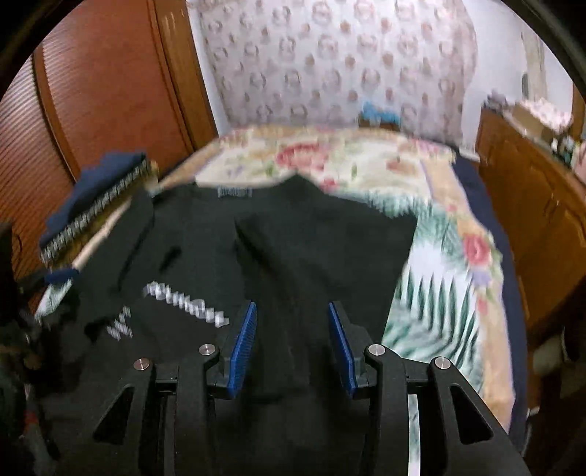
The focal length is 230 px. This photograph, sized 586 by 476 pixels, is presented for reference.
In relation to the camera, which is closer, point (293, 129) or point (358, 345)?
point (358, 345)

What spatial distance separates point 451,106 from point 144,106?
78.78 inches

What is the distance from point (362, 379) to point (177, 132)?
4.673ft

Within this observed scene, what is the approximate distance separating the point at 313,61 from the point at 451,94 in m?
1.091

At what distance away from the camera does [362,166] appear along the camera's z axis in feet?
2.483

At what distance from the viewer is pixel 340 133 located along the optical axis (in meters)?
1.027

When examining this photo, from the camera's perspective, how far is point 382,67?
1.197m

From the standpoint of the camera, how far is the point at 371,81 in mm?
1309

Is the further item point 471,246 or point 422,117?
point 422,117

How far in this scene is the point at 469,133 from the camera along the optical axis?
1.228 m

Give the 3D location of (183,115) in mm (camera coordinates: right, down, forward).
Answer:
(-653, -811, 1089)

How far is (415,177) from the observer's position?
26.91 inches

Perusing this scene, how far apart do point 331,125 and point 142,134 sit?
1440 mm

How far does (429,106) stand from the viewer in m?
1.239

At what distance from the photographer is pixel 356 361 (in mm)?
70

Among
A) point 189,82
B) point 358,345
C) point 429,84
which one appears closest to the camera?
point 358,345

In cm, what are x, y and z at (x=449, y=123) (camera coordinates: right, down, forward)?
(121.2, -98.4, 124.6)
